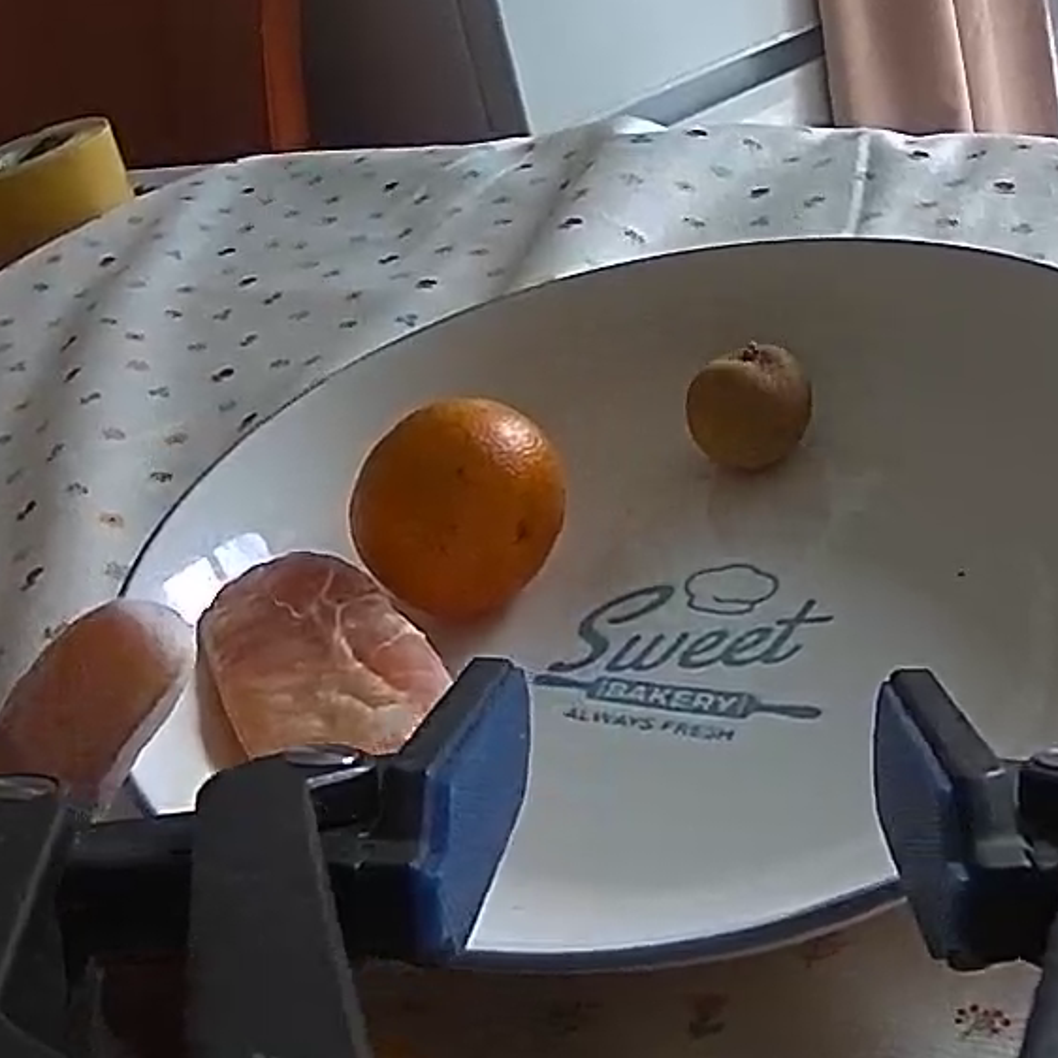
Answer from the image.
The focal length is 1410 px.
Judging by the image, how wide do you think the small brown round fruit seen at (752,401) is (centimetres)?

2.7

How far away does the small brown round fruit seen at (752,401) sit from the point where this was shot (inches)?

11.6

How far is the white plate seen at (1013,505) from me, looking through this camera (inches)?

10.6

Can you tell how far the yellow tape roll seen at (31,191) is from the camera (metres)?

0.567

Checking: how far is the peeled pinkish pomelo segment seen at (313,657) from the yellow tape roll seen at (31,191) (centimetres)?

42.1

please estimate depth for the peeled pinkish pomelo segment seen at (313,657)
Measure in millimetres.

235

